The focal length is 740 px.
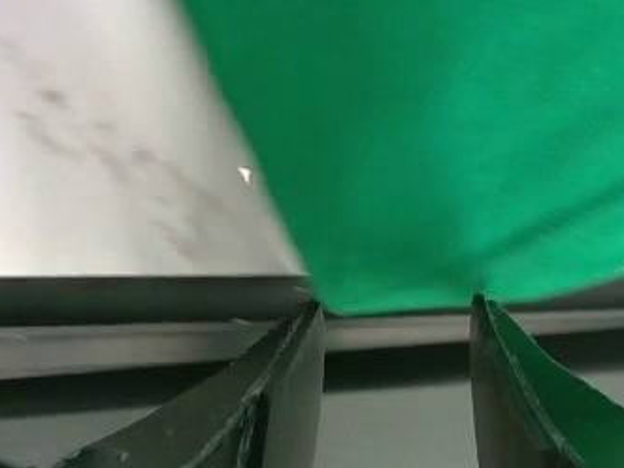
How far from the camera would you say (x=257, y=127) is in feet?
0.36

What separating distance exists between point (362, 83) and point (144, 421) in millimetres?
55

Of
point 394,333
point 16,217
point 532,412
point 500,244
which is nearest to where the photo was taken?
point 532,412

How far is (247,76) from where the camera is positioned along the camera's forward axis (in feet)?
0.34

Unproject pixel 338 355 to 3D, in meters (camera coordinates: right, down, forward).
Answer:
(0.006, 0.027, 0.162)

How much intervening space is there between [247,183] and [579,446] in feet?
0.21

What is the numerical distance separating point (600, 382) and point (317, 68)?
12.6 cm

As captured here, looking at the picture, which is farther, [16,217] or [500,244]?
[500,244]

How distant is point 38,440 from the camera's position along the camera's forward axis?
0.473ft

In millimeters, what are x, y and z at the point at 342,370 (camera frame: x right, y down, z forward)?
(7, 30, 161)

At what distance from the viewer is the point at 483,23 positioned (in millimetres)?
106

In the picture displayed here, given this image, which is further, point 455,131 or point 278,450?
point 455,131

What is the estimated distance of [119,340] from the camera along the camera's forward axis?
145 mm

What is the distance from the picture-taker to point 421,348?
0.17m

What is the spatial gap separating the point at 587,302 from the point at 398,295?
66mm

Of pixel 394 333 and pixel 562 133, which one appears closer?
pixel 562 133

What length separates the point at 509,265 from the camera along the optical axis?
142 mm

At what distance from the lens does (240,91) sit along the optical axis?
0.343ft

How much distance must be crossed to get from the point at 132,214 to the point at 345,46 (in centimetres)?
4.1

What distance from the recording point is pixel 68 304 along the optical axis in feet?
0.45

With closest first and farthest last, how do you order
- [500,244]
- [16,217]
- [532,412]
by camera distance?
[532,412] → [16,217] → [500,244]

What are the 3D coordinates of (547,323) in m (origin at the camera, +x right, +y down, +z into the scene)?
(0.059, 0.022, 0.180)

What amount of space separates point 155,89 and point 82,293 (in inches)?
1.91
